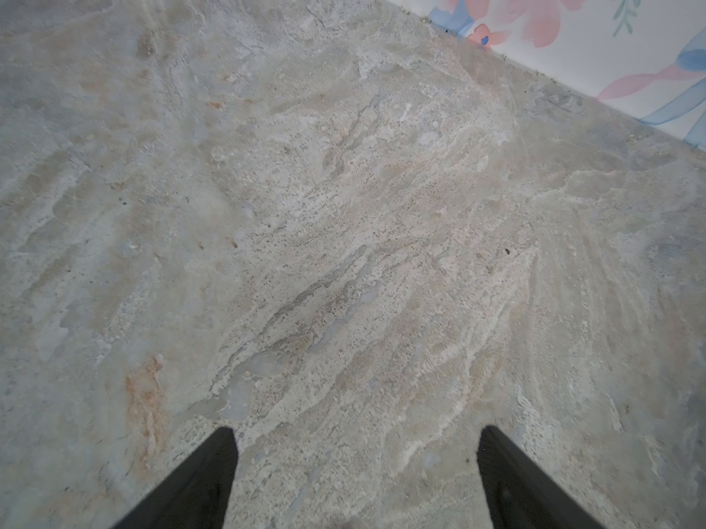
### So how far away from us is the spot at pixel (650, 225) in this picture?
Roughly 293 millimeters from the viewpoint.

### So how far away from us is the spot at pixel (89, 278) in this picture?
Roughly 180 millimeters from the viewpoint.

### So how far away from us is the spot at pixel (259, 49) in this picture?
Roughly 263 millimeters from the viewpoint.

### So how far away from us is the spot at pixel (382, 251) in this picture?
Roughly 223 millimeters from the viewpoint.

